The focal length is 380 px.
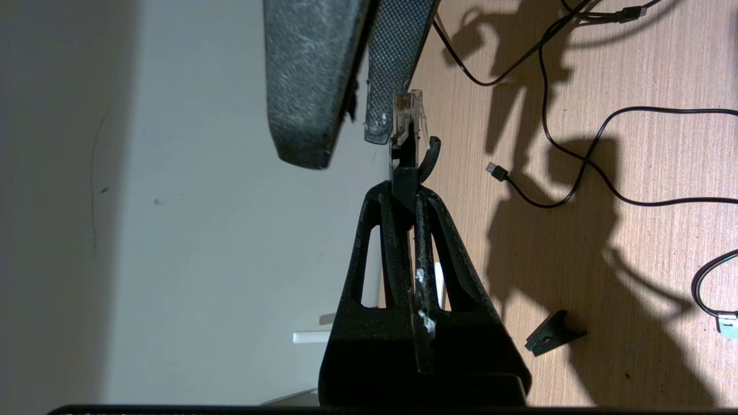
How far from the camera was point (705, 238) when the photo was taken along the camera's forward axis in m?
0.336

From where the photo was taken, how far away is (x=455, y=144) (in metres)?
0.556

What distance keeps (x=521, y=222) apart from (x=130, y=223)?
0.456 m

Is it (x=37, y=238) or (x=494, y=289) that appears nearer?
(x=37, y=238)

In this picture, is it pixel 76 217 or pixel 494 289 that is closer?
pixel 76 217

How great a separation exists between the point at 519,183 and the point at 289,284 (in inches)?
13.39

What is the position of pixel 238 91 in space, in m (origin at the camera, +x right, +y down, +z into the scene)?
(-0.171, -0.155, 0.482)

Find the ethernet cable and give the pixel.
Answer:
(406,123)

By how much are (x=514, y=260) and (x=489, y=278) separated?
4.4 centimetres

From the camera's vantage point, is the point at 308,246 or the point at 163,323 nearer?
the point at 163,323

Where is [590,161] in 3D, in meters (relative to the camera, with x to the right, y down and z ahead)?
(0.239, -0.056, 0.409)

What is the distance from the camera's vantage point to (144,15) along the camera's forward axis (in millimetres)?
410

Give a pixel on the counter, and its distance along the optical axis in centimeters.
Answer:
[634, 260], 37.5 centimeters

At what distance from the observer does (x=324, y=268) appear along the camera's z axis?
0.576 metres

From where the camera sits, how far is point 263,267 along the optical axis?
510 millimetres

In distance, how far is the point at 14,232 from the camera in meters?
0.346

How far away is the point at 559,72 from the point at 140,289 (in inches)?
21.41

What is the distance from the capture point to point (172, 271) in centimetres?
43.5

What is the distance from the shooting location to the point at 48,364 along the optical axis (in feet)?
1.196
